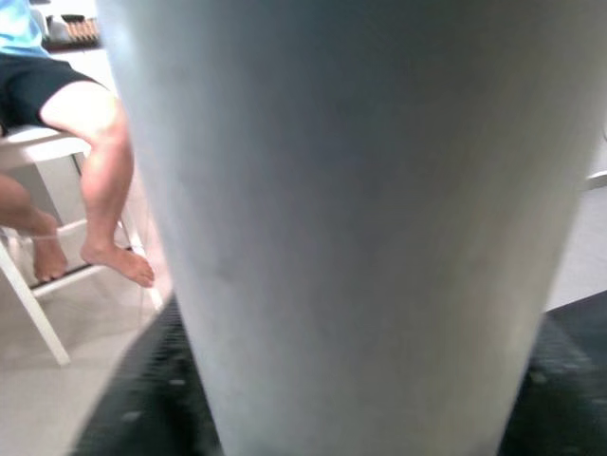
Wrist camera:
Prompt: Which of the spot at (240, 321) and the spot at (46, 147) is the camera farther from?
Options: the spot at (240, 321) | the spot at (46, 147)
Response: the spot at (46, 147)

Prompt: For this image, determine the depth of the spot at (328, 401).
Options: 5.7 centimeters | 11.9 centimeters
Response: 5.7 centimeters

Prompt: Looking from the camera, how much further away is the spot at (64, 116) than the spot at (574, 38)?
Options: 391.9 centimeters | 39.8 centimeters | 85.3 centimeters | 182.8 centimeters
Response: 85.3 centimeters

